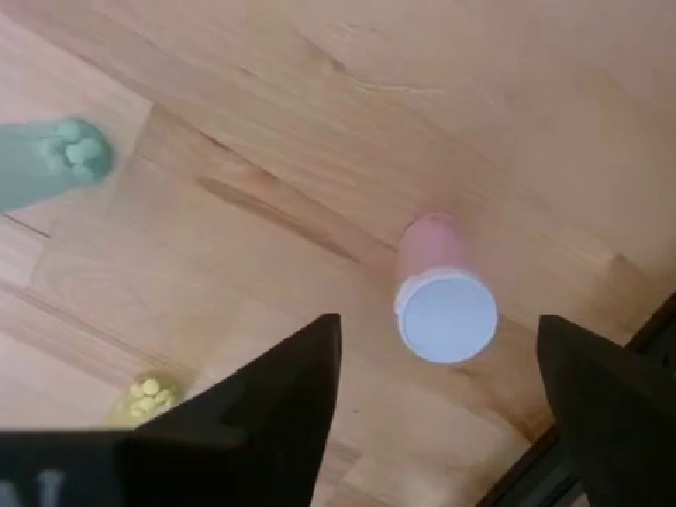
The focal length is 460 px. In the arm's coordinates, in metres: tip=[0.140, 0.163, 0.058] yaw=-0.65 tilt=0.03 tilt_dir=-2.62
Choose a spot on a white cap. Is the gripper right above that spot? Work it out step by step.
White cap: at (447, 309)
Where the gripper would land: (442, 305)
Error right in the picture ≈ 0.001 m
Error up in the picture ≈ -0.001 m
Picture right, in the arm's axes = (cos(yaw), sin(yaw)) = (cos(-0.65), sin(-0.65)) = (0.796, -0.605)
Picture up, in the arm's axes = (-sin(yaw), cos(yaw)) = (0.605, 0.796)
Move = error right × picture right + error up × picture up = 0.001 × (0.796, -0.605) + (-0.001) × (0.605, 0.796) = (0.000, -0.001) m
Goal = tip + move = (0.140, 0.163) + (0.000, -0.001) = (0.140, 0.162) m
Length of the move = √(0.000² + (-0.001)²) = 0.001 m
Lined up (within 0.02 m)? 0.001 < 0.02, so yes
